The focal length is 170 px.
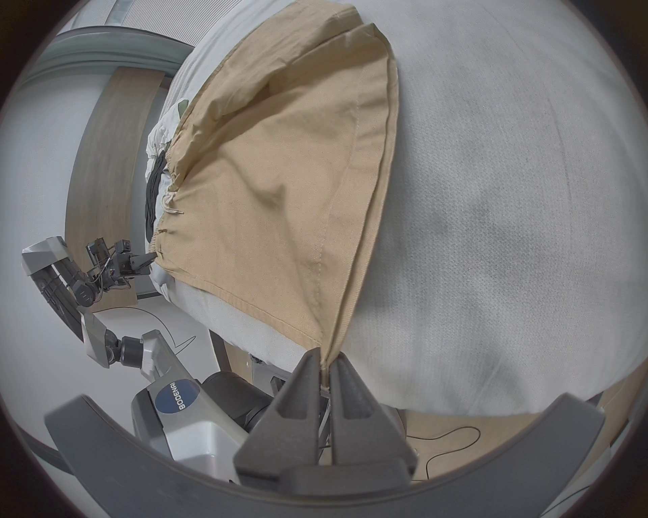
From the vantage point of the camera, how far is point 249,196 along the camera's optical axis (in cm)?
16.3

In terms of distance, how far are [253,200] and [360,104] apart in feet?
0.408

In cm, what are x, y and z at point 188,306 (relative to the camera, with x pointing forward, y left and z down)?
(35.3, 33.0, 11.3)

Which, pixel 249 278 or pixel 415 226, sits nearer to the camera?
pixel 415 226

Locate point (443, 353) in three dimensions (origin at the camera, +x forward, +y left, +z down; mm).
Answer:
(96, -81, 63)

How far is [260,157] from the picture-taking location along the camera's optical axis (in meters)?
0.145

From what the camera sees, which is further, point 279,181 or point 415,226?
point 279,181

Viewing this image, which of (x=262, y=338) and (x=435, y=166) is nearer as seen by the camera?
(x=435, y=166)

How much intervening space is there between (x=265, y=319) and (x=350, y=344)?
0.088 metres

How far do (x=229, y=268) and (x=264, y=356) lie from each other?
4.81 inches

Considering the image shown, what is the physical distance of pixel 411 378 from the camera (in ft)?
0.364

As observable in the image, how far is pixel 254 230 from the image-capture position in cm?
16.5

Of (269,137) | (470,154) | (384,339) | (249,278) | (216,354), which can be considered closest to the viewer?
(470,154)

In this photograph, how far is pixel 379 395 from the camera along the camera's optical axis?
5.07 inches

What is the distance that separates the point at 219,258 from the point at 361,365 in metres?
0.203

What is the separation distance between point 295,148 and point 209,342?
4.619ft

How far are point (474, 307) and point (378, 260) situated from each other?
0.220ft

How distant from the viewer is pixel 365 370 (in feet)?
0.423

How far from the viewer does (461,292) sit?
3.36 inches

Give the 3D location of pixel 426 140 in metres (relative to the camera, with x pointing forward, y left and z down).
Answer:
(0.083, -0.062, -0.072)

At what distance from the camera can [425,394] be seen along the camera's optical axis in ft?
0.348

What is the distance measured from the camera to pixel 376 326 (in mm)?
117

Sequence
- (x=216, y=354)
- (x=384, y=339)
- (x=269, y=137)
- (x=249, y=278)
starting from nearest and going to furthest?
(x=384, y=339), (x=269, y=137), (x=249, y=278), (x=216, y=354)
